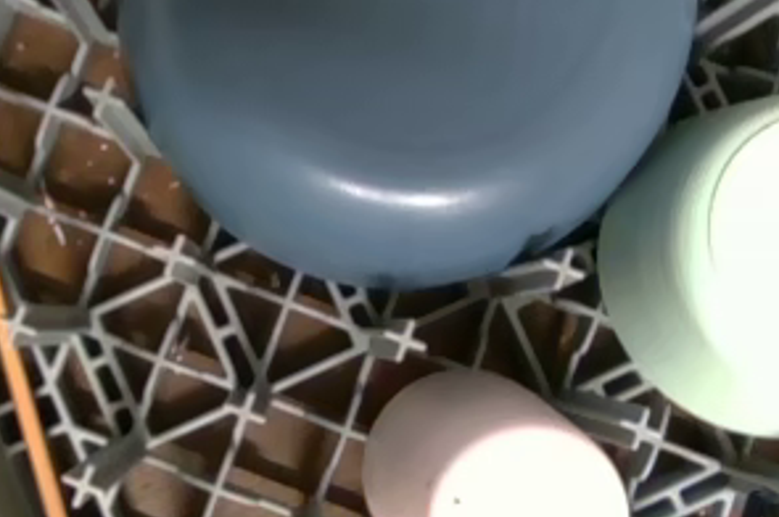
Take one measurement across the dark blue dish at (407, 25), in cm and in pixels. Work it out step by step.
Real span: about 17.9 cm
Edge pixels: (122, 38), (690, 38)
Span in the image = 690 - 122 = 568 px
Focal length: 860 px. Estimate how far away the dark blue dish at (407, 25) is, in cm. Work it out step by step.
Depth = focal length * real span / span in the image = 860 * 17.9 / 568 = 27.1 cm
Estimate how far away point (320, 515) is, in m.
0.330
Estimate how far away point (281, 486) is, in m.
0.340
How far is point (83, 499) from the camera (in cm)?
32.9
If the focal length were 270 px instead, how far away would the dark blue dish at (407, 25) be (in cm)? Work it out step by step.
Depth = focal length * real span / span in the image = 270 * 17.9 / 568 = 8.5 cm
